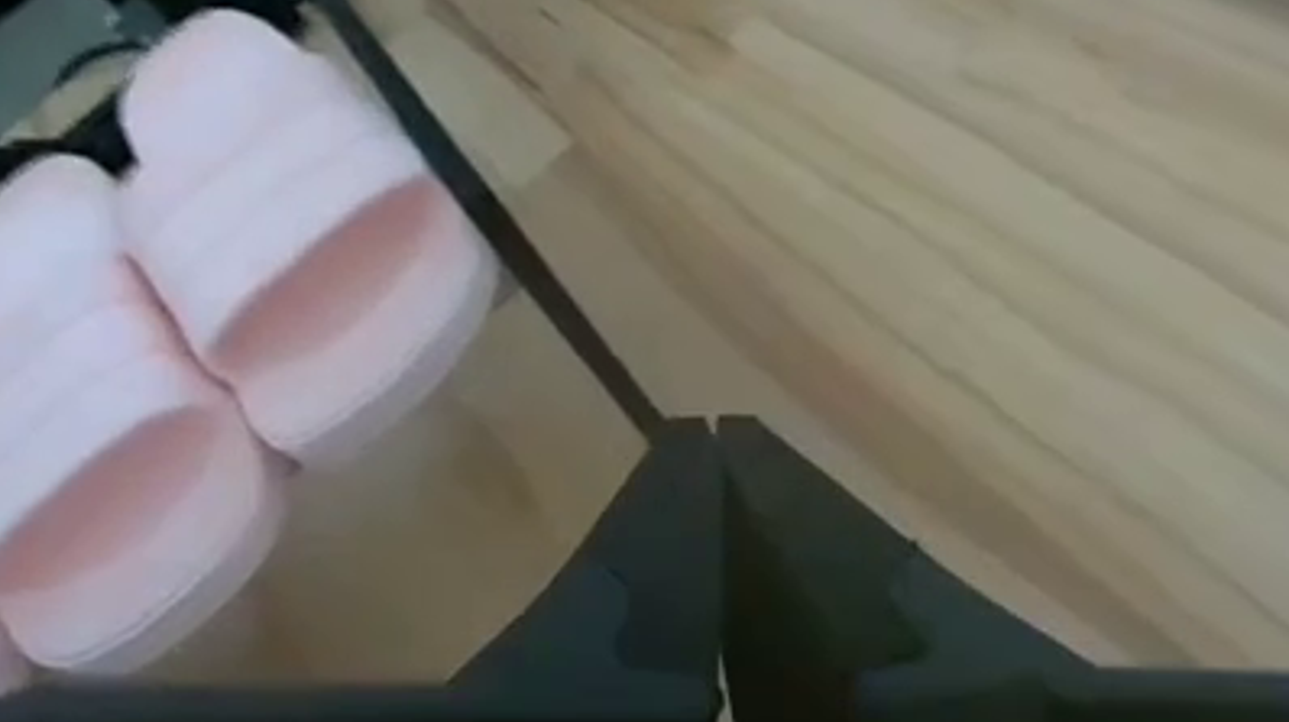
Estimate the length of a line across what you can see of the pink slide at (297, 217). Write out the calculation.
Real span ≈ 8.9 cm
Opposite edges: (174, 314), (402, 137)
Span in the image = √((402 − 174)² + (314 − 137)²) = 289 px
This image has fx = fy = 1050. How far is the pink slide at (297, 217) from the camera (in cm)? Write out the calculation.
Distance = focal length × real span ÷ span in the image = 1050 × 8.9 ÷ 289 = 32.3 cm
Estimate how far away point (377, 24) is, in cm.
73.1
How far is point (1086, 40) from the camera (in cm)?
48.0
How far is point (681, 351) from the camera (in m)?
0.476
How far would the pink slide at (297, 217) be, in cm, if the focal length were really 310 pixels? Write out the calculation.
Distance = focal length × real span ÷ span in the image = 310 × 8.9 ÷ 289 = 9.5 cm
